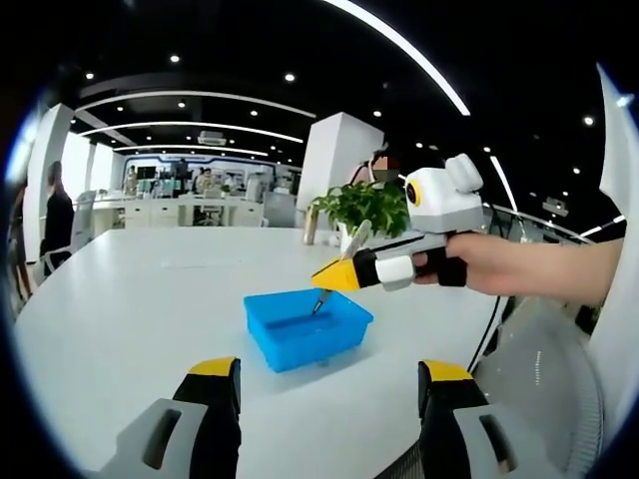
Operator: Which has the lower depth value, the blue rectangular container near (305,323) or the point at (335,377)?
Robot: the point at (335,377)
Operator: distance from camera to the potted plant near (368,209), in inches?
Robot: ~28 in
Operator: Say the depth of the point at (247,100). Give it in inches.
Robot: ~104 in
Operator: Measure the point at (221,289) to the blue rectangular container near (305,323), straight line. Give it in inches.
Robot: ~8 in
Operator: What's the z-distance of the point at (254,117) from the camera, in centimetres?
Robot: ~340 cm
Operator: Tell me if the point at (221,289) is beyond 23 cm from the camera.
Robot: yes
